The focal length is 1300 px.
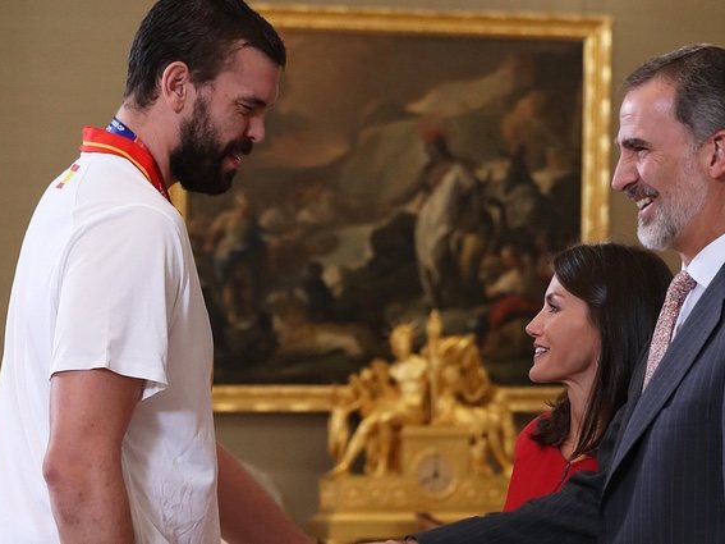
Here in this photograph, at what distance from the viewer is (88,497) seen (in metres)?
2.36

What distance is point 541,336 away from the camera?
393 centimetres

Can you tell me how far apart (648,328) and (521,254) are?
5.18 m

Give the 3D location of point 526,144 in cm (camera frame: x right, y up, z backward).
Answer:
(112, 88, -889)

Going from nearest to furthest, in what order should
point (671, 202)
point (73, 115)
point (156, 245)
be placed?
point (156, 245)
point (671, 202)
point (73, 115)

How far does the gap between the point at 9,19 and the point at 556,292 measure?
568 centimetres

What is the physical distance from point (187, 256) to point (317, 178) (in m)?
6.24

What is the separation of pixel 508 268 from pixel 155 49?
6270 millimetres

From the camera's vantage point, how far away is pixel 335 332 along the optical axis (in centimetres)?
867

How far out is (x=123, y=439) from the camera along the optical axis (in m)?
2.49

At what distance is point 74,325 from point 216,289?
624 centimetres

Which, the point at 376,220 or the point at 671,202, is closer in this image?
the point at 671,202

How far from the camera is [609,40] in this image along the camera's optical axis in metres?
8.86

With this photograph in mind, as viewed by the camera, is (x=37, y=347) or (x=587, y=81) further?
(x=587, y=81)

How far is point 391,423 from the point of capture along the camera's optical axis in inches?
316

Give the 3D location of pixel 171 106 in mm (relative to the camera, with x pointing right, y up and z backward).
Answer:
(-401, 347, -2730)

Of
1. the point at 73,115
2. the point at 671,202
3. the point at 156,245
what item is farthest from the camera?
the point at 73,115

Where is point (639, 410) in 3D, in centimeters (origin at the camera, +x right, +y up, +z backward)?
(62, -31, -290)

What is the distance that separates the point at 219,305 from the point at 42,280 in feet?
20.1

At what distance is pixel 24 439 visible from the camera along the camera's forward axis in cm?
255

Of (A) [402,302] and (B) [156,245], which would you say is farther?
(A) [402,302]

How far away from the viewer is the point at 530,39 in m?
8.88

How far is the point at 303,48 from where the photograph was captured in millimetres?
8673
